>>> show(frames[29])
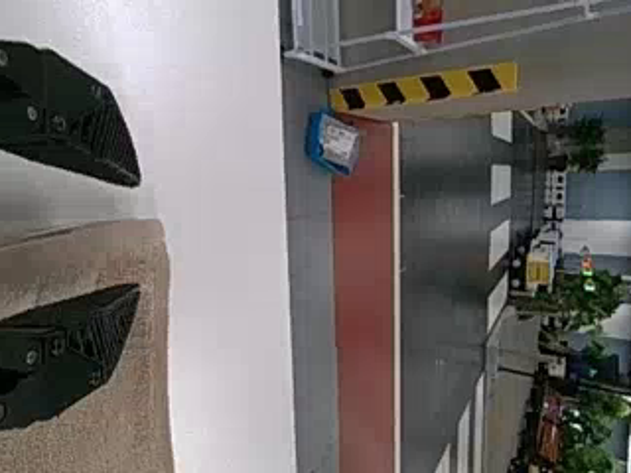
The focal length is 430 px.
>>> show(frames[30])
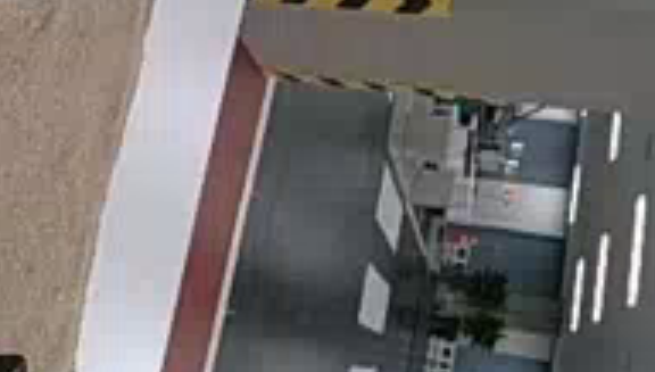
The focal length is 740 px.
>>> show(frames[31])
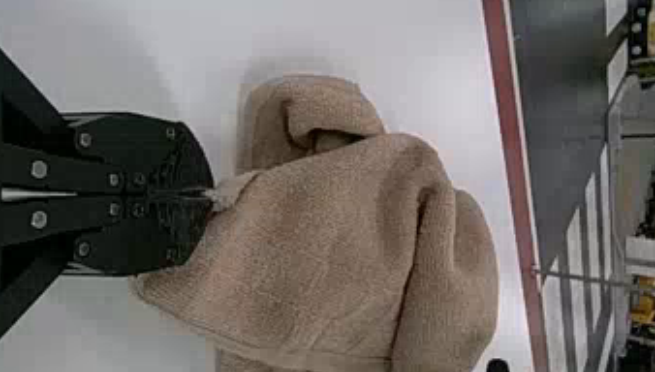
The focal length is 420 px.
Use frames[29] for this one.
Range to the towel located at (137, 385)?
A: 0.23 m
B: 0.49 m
A

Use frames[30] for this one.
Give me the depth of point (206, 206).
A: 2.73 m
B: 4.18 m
A

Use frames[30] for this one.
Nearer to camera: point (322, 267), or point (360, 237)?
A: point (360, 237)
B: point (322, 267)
B

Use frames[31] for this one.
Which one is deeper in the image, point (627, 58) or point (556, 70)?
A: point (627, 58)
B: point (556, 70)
A

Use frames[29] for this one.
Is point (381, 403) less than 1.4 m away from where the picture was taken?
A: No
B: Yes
A

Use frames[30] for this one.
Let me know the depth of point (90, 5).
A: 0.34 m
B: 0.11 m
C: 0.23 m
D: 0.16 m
A

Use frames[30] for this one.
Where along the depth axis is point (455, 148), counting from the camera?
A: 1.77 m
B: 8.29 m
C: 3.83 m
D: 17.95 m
B

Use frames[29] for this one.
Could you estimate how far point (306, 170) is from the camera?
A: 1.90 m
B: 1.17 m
A

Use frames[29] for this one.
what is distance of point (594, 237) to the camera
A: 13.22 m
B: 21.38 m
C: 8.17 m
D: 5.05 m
A

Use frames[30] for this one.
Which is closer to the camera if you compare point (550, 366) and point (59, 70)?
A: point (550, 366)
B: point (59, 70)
B

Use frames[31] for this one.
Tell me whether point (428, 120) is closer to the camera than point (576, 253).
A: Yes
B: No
A

